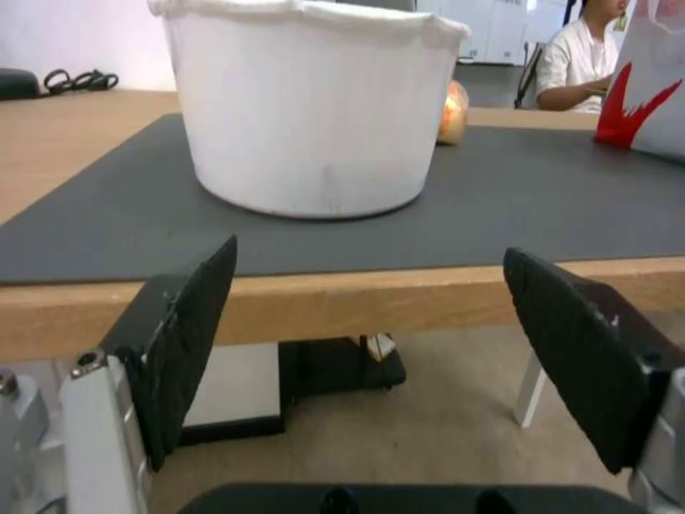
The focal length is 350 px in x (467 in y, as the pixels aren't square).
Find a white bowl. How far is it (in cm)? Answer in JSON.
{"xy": [312, 102], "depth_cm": 20.2}
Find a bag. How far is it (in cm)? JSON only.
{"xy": [643, 111], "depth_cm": 47.7}
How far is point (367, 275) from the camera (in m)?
0.208
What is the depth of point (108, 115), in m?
0.490
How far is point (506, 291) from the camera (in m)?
0.218
